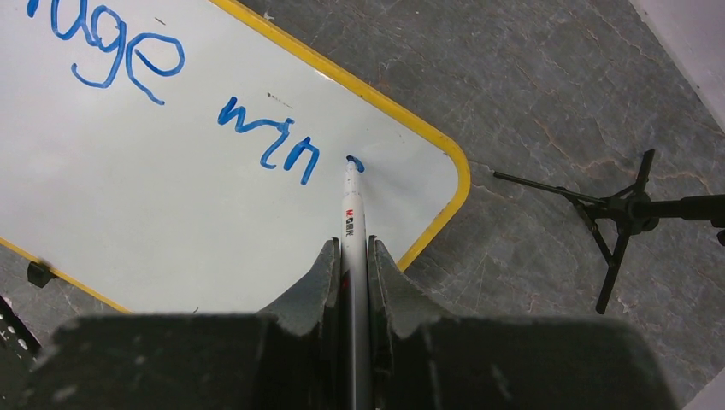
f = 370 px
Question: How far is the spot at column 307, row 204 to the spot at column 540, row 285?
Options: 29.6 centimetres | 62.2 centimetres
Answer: 29.6 centimetres

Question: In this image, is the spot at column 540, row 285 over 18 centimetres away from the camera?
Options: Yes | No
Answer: Yes

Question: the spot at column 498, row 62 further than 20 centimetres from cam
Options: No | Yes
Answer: Yes

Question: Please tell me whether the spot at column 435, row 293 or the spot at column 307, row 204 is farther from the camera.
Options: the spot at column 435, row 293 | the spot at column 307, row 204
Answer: the spot at column 435, row 293

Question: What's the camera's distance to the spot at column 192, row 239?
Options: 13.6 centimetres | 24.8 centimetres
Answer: 24.8 centimetres

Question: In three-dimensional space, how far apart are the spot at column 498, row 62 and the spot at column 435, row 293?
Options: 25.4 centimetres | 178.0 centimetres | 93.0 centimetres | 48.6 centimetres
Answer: 25.4 centimetres

